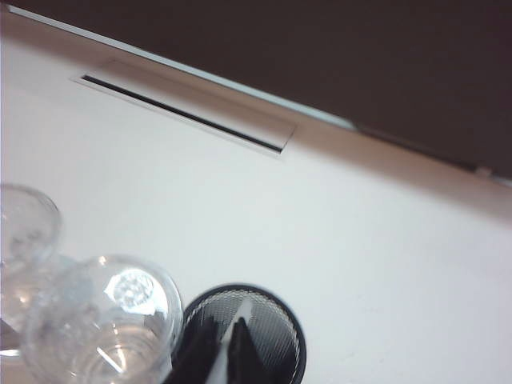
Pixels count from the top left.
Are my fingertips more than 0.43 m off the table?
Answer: no
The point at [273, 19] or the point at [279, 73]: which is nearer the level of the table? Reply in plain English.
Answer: It's the point at [279, 73].
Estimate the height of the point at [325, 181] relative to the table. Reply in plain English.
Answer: It's 0.000 m up.
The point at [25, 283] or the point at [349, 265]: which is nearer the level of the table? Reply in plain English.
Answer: The point at [349, 265] is lower.
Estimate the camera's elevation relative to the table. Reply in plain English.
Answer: It's 0.335 m up.
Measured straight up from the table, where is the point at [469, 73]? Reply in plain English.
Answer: Its height is 0.158 m.
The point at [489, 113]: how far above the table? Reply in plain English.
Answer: It's 0.111 m up.
